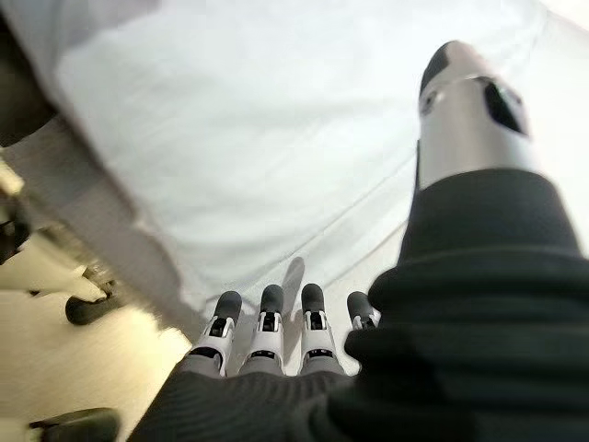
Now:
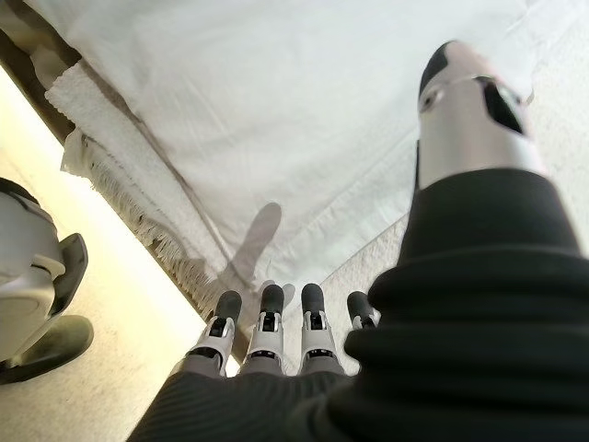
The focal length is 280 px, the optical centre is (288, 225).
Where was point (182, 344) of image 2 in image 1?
hidden
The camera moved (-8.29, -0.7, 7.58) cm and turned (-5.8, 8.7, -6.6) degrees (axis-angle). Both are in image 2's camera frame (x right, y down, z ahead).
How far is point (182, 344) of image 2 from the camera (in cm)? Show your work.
Match in image 1: hidden, so can't triangulate
Estimated depth ≈ 38.0 cm
